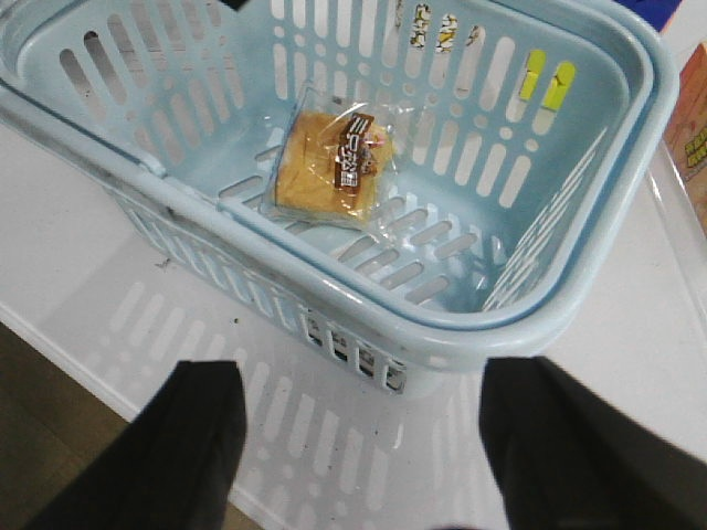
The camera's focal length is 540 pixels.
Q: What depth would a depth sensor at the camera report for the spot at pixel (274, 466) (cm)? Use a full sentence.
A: The camera is separated from the spot at pixel (274, 466) by 34.6 centimeters.
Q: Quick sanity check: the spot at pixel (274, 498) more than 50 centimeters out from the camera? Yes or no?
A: no
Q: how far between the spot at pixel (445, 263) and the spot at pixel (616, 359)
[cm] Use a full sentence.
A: In the real scene, the spot at pixel (445, 263) and the spot at pixel (616, 359) are separated by 13.7 centimeters, point to point.
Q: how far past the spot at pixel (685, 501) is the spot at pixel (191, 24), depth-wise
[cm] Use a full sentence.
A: The distance from the camera to the spot at pixel (191, 24) minus the distance to the spot at pixel (685, 501) comes out to 31.4 centimeters.
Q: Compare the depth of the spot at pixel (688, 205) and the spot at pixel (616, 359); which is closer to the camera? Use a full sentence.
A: Between the spot at pixel (688, 205) and the spot at pixel (616, 359), the one closer to the camera is the spot at pixel (616, 359).
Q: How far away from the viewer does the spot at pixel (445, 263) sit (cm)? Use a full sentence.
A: The spot at pixel (445, 263) has a depth from the camera of 41.6 centimeters.
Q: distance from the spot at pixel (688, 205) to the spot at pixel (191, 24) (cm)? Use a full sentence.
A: The spot at pixel (191, 24) lies at a distance from the spot at pixel (688, 205) of about 41.7 centimeters.
